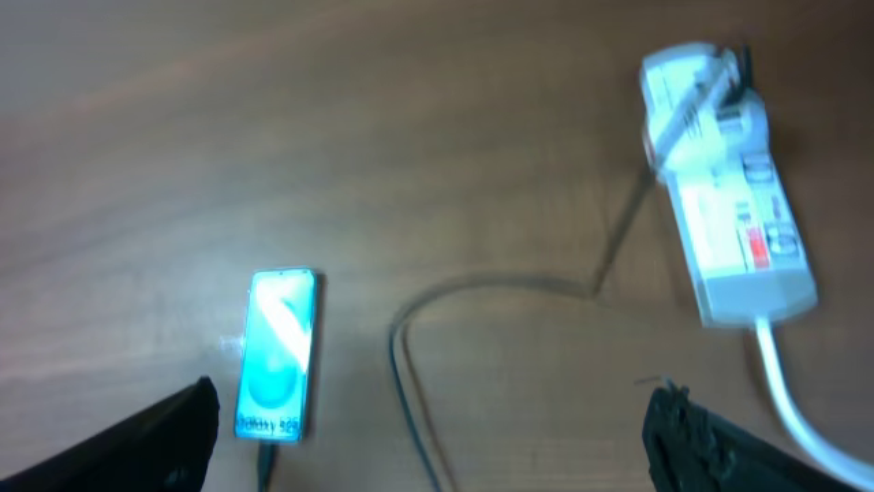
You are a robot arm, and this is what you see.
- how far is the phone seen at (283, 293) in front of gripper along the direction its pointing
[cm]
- 28.2 cm
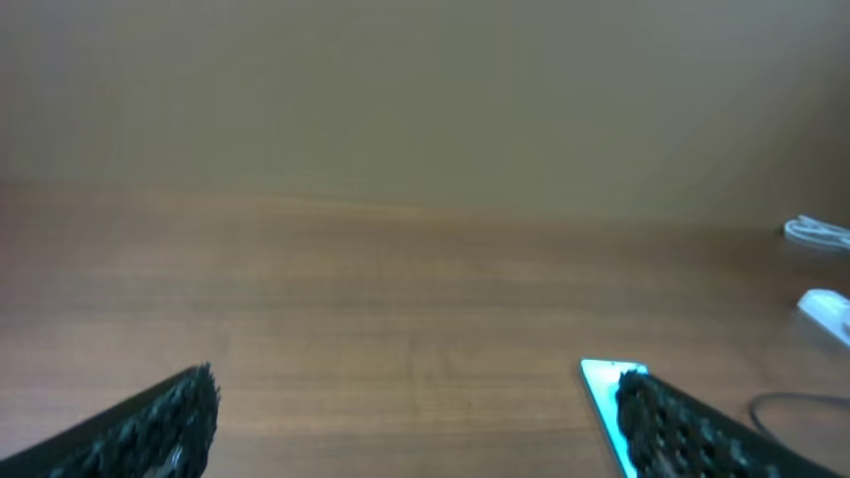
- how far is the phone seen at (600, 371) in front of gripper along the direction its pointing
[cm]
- 24.2 cm
